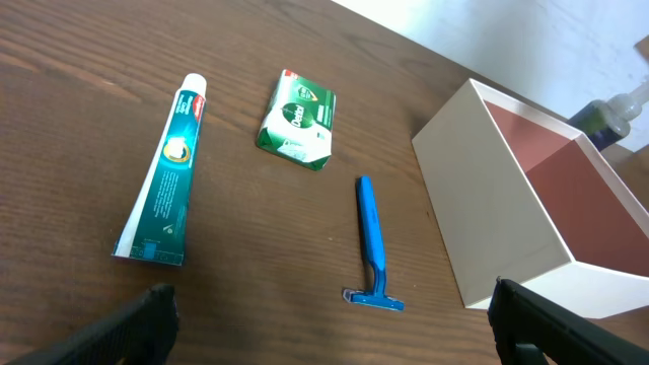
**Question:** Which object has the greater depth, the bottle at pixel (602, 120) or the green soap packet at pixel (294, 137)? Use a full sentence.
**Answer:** Comparing the green soap packet at pixel (294, 137) and the bottle at pixel (602, 120), the more distant object is the bottle.

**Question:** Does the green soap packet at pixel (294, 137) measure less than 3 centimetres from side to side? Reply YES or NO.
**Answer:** NO

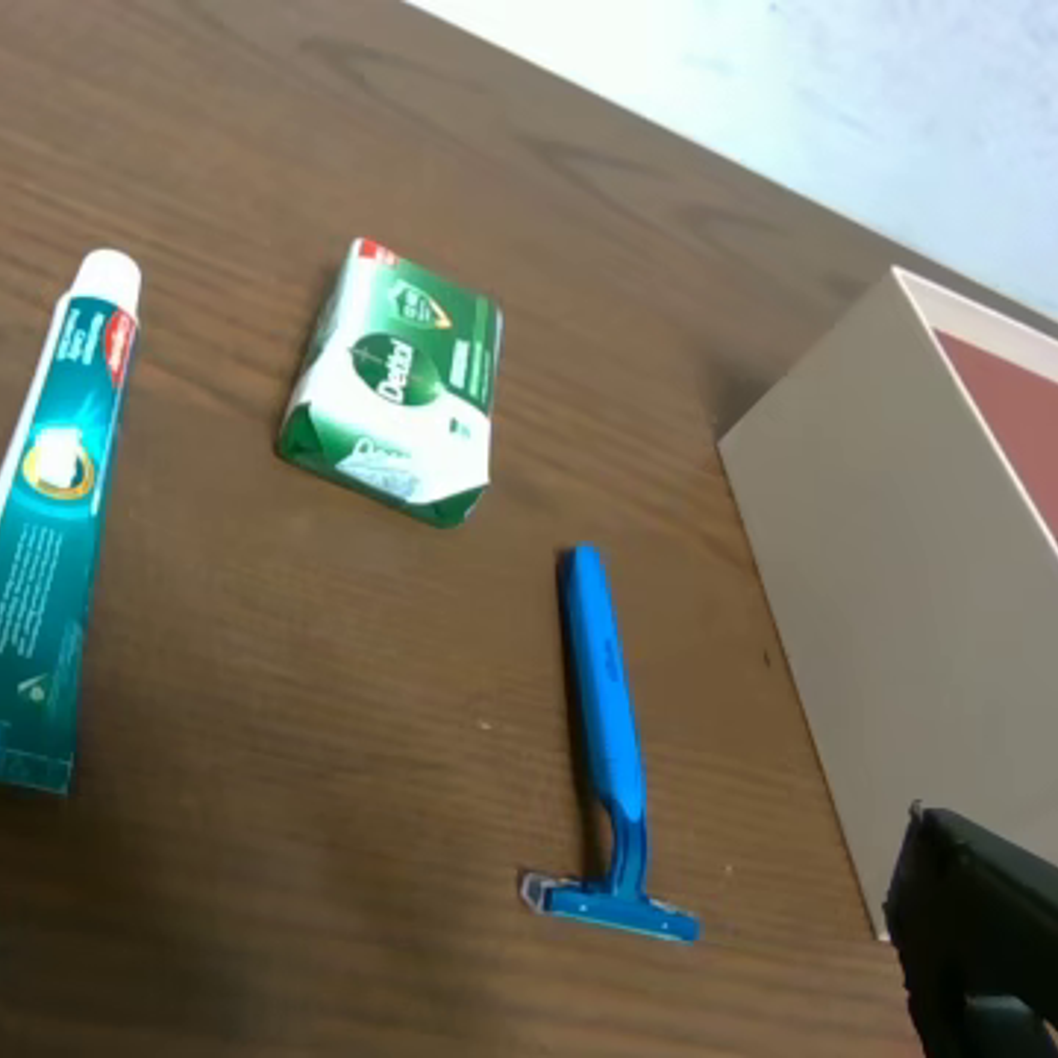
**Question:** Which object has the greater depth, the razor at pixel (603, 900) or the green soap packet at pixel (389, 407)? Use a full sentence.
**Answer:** Comparing the green soap packet at pixel (389, 407) and the razor at pixel (603, 900), the more distant object is the green soap packet.

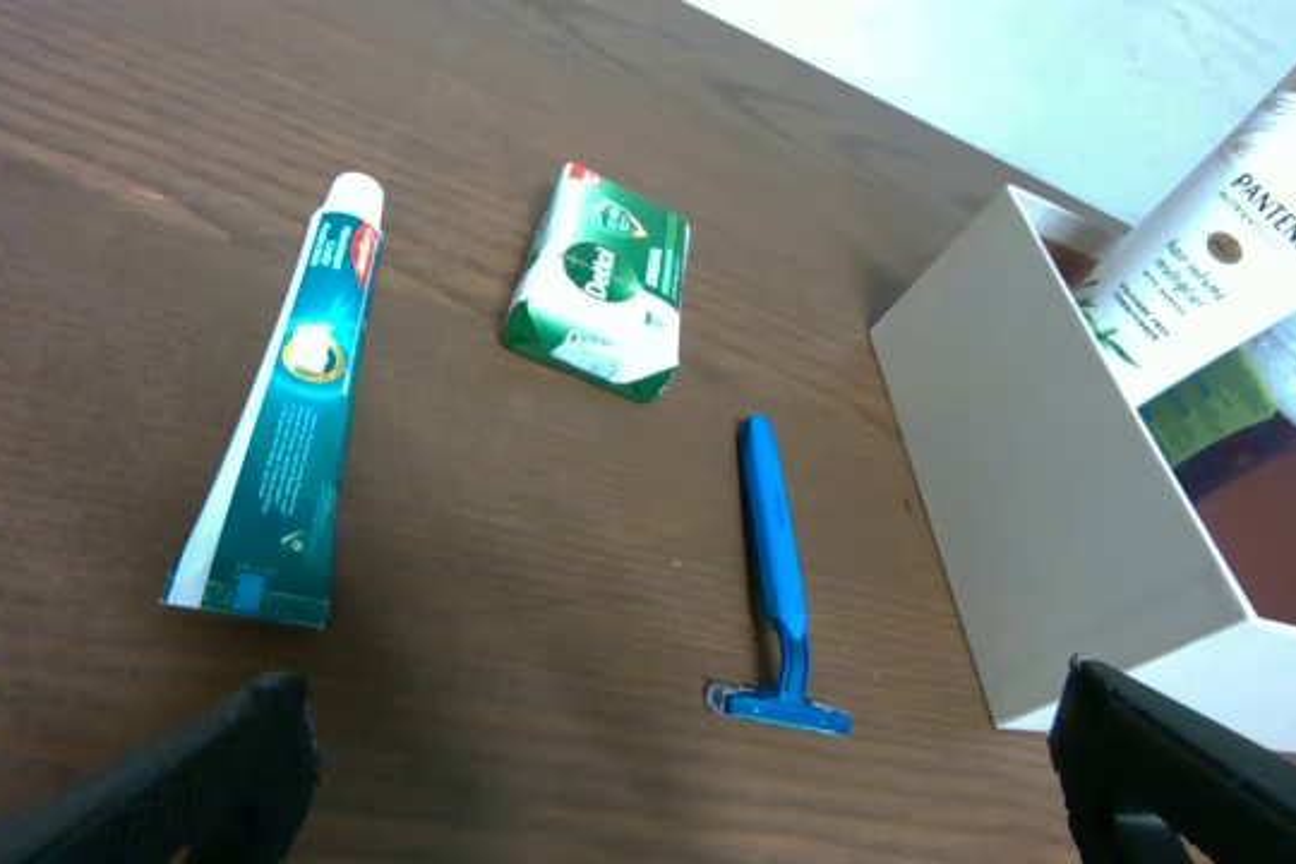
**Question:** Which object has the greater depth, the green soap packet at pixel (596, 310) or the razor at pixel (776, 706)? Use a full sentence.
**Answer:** Comparing the razor at pixel (776, 706) and the green soap packet at pixel (596, 310), the more distant object is the green soap packet.

